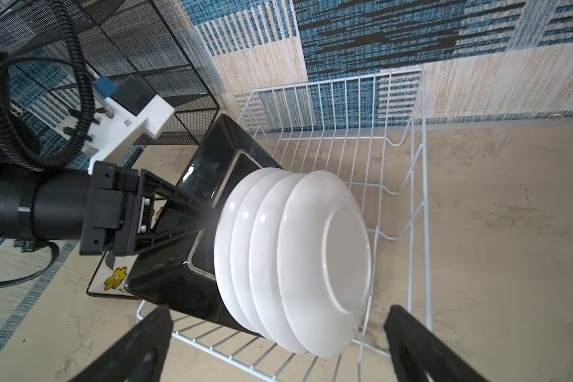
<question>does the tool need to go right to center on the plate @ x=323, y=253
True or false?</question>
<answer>true</answer>
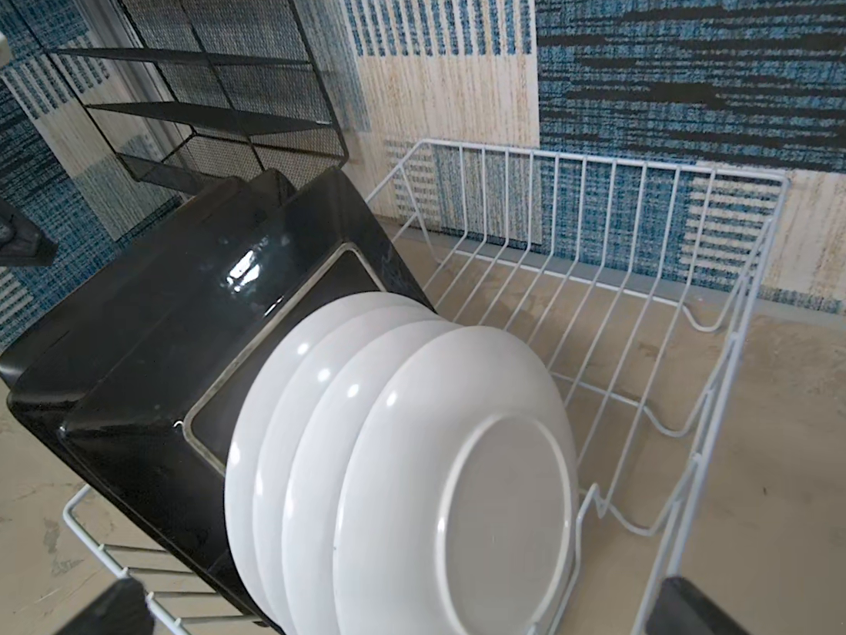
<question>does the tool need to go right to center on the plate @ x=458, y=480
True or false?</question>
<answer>true</answer>
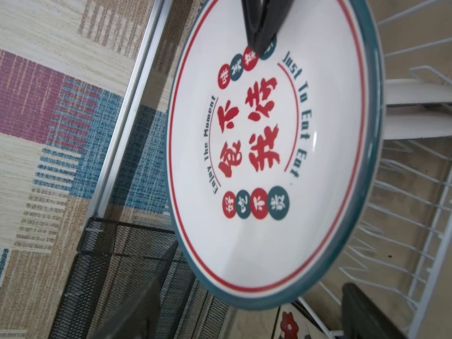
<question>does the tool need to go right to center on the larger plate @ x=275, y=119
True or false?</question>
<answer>true</answer>
